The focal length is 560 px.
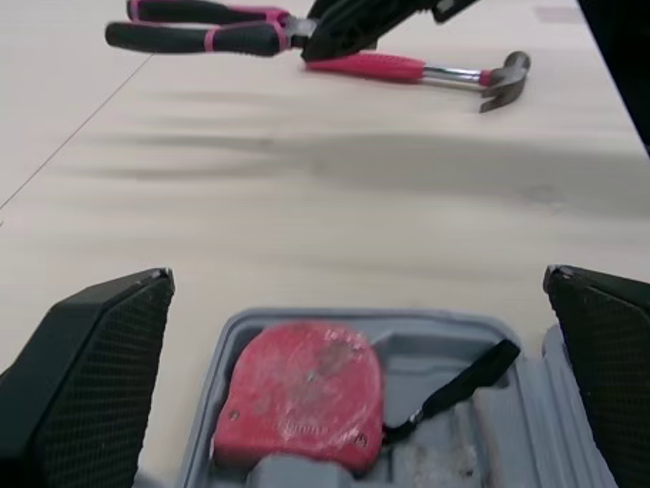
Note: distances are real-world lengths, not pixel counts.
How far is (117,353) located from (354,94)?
0.38 metres

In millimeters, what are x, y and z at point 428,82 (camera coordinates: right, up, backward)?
(80, 127, -435)

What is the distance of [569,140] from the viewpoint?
362 millimetres

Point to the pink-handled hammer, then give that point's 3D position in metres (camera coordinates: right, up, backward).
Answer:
[431, 72], at (0.081, 0.132, -0.426)

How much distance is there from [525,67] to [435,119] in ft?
0.29

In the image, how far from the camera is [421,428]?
0.668 ft

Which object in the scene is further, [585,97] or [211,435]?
[585,97]

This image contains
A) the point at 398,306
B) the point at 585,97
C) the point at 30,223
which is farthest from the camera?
the point at 585,97

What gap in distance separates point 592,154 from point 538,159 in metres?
0.04

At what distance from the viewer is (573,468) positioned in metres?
0.18

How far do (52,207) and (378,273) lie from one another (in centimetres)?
21.2

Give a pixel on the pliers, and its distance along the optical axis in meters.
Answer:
(204, 36), 0.309 meters

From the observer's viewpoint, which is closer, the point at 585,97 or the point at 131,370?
the point at 131,370

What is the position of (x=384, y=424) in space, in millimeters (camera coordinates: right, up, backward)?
(21, -66, -203)

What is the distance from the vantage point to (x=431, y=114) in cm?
39.6

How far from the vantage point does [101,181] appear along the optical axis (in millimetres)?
361

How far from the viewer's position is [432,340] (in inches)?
9.02

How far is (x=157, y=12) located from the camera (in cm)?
32.4

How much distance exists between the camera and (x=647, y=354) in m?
0.07
